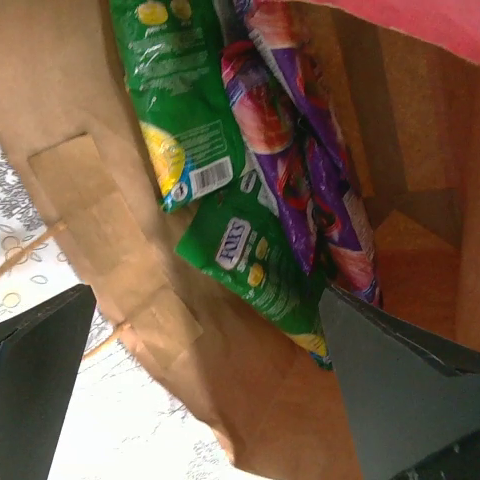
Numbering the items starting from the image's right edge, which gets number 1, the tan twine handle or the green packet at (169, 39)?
the green packet
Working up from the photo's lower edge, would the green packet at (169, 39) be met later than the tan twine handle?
yes
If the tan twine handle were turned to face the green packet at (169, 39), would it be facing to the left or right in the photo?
right
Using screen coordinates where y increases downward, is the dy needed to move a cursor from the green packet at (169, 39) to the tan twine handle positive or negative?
positive
